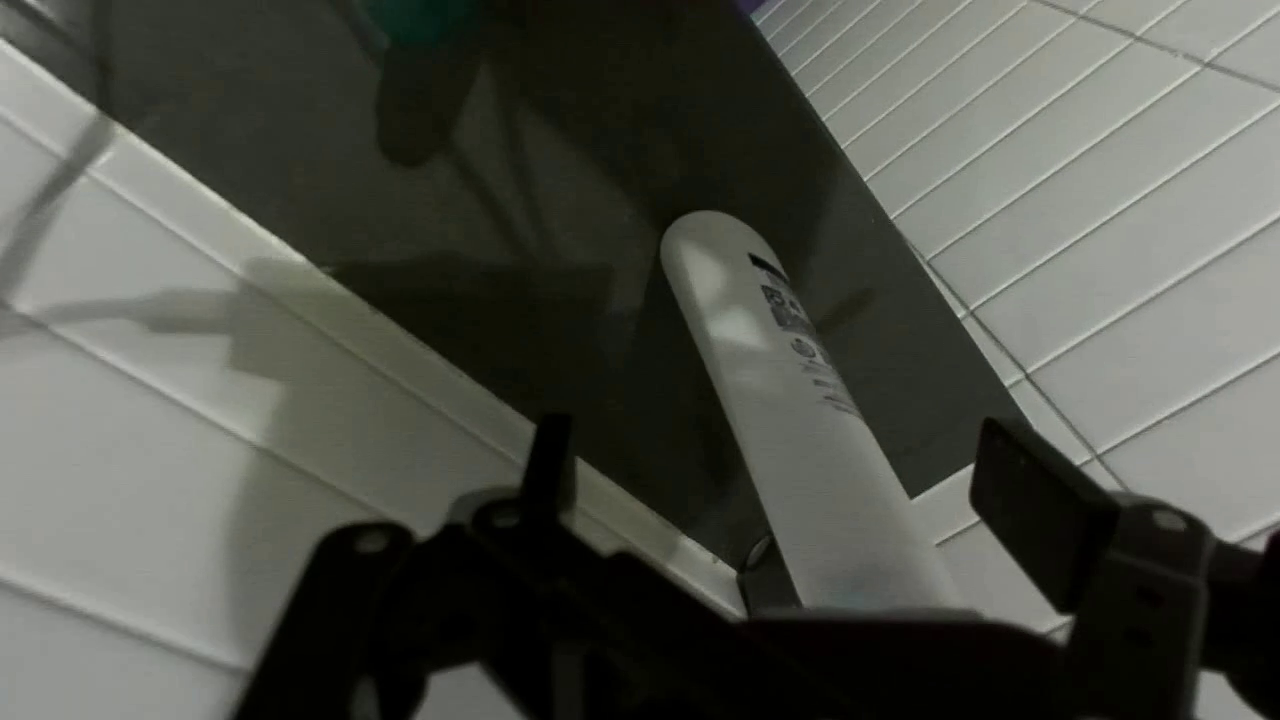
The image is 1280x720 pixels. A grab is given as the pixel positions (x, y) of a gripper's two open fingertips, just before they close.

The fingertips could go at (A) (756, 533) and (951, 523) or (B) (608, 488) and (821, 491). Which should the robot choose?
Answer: A

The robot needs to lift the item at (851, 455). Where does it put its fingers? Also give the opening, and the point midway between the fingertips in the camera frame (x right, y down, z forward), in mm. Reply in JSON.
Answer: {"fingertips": [[727, 545], [977, 491]], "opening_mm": 75, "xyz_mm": [62, 46, 214]}

